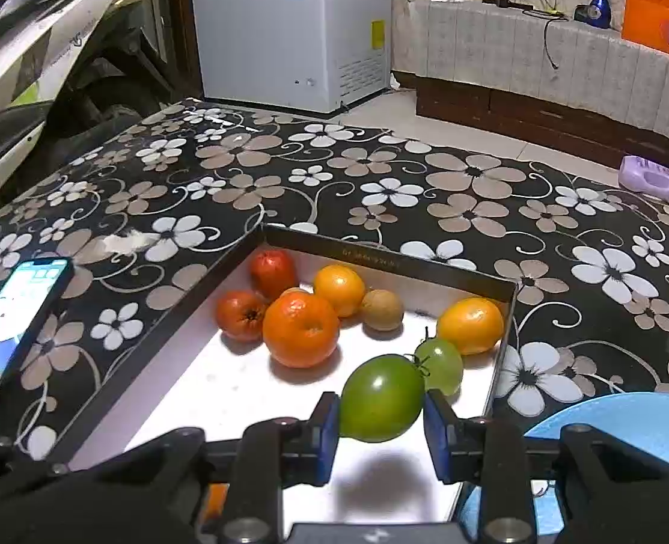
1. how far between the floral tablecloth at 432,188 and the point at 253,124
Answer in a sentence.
The floral tablecloth at 432,188 and the point at 253,124 sit about 28.3 centimeters from each other.
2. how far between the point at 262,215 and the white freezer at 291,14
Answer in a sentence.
The point at 262,215 and the white freezer at 291,14 sit about 157.8 centimeters from each other.
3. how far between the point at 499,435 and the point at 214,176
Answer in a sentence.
The point at 499,435 and the point at 214,176 sit about 43.3 centimeters from each other.
